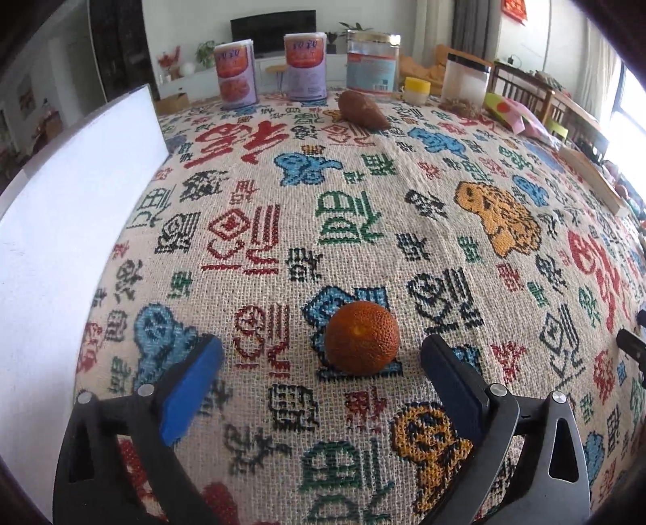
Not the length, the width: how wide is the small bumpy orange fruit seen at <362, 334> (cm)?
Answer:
About 3.0 centimeters.
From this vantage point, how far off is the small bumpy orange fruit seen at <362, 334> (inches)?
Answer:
Close to 3.6 inches.
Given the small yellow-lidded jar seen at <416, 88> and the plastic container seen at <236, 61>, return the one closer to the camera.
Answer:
The plastic container is closer to the camera.
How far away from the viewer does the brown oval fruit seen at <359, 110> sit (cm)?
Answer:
Looks like 24.7 centimeters.
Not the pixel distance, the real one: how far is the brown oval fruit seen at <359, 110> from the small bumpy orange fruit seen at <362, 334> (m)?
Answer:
roughly 0.261 meters
